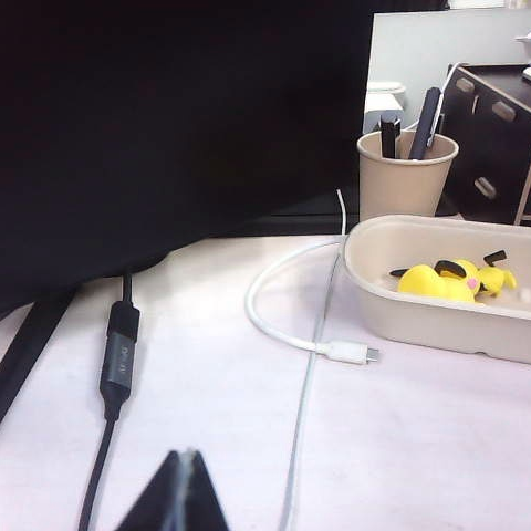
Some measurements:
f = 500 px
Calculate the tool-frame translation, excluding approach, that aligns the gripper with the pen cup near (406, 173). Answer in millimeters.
132 mm right, then 40 mm down
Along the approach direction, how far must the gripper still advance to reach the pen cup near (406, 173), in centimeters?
approx. 29.5 cm
